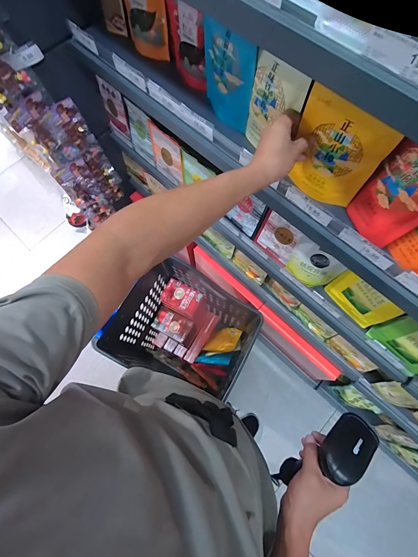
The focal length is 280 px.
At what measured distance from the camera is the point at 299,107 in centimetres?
45.8

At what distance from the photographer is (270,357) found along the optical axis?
4.687 ft

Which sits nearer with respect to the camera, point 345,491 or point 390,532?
point 345,491

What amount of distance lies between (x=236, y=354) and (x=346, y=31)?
42.48 inches

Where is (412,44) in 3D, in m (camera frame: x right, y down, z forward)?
(0.187, -0.215, 0.261)

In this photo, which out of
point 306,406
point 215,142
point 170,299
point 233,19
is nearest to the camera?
point 233,19

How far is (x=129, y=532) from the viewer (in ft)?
0.691

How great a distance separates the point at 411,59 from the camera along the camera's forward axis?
270mm

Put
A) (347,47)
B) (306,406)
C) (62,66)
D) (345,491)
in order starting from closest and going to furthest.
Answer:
(347,47) → (345,491) → (62,66) → (306,406)

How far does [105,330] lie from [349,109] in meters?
0.827

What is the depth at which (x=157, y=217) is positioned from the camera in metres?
0.357

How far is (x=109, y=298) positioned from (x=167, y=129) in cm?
58.9

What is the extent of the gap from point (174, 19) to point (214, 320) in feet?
3.319

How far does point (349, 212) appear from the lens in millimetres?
537

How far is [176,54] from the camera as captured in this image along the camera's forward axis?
63.4 centimetres

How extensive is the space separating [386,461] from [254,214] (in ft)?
4.388

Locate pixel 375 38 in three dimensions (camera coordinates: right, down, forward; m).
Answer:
(0.163, -0.236, 0.279)

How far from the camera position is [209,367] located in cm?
118.7

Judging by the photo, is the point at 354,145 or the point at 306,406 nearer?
the point at 354,145

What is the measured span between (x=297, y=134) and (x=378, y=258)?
256 mm

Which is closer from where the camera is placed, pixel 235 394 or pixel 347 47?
pixel 347 47

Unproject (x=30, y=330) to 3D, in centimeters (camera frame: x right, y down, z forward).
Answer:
(-14.0, 4.1, 22.1)

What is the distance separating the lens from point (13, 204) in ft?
5.955
